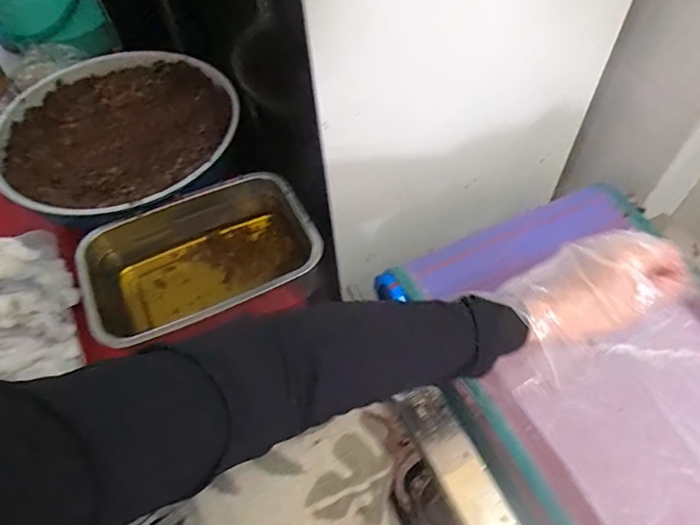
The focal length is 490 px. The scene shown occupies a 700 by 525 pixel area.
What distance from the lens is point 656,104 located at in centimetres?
63.5

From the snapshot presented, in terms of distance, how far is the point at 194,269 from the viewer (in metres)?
0.52

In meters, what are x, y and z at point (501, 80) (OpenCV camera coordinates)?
(0.169, -0.201, 0.541)

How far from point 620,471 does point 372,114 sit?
38.6 cm

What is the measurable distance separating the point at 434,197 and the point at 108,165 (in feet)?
1.28

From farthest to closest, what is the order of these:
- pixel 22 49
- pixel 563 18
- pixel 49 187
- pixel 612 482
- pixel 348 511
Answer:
1. pixel 22 49
2. pixel 49 187
3. pixel 563 18
4. pixel 348 511
5. pixel 612 482

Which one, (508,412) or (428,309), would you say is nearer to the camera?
(428,309)

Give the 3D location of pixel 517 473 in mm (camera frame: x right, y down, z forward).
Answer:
(142, 179, 399)

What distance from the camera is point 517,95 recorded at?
0.56 m

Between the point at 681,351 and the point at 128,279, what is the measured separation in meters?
0.55

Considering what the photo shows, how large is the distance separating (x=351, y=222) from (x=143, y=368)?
1.148 feet

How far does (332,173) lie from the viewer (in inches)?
19.79

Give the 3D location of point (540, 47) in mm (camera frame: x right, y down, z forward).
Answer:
(208, -234, 530)

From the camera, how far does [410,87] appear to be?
486 mm

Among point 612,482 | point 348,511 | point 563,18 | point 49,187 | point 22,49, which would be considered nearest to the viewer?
point 612,482

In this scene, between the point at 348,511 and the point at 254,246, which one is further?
the point at 254,246

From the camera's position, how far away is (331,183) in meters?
0.51

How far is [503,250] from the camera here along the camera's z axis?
0.53 metres

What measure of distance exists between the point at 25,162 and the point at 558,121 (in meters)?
0.64

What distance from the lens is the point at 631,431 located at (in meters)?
0.40

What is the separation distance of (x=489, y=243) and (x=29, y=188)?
51.1 cm

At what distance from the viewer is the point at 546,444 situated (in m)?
0.40

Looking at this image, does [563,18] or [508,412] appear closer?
[508,412]
